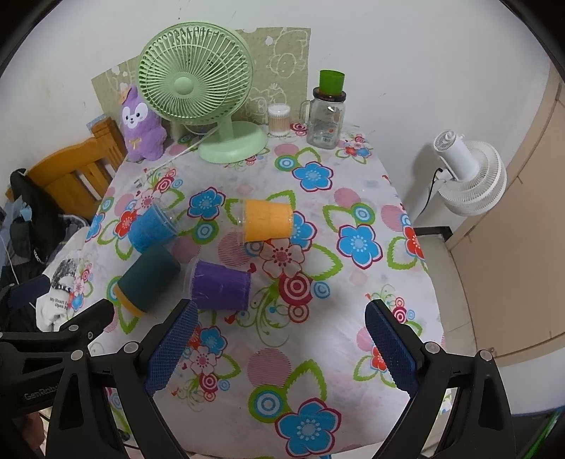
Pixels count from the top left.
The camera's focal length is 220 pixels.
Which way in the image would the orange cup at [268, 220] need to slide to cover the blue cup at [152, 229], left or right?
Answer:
left
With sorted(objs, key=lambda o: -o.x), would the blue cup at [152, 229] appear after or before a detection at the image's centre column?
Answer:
after
